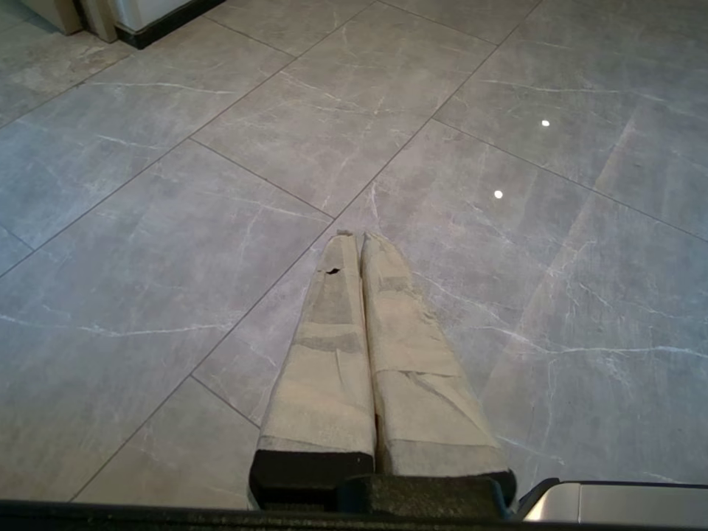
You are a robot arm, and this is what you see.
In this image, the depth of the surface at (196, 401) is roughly 28.7 in.
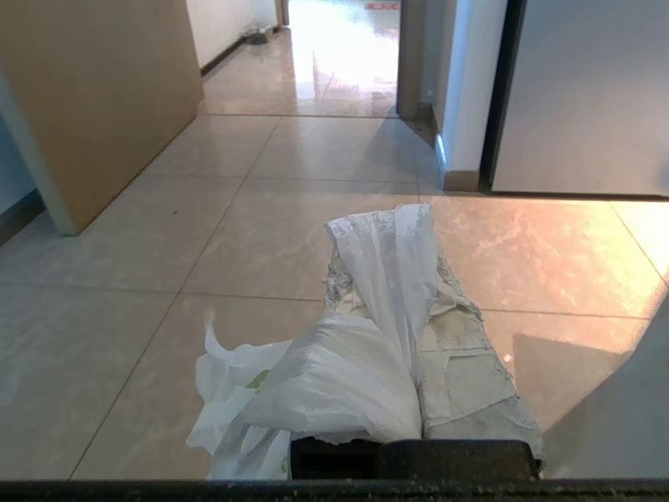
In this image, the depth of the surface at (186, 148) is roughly 74.1 in.
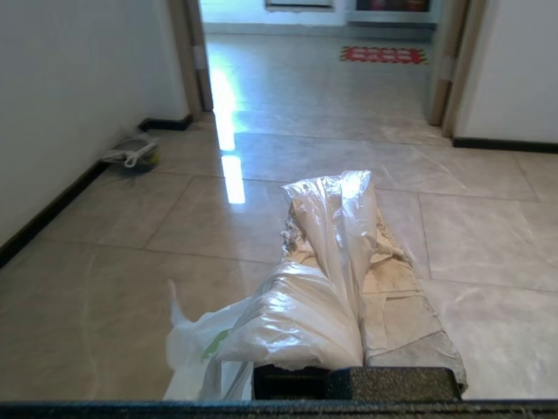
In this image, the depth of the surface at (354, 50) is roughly 111.2 in.
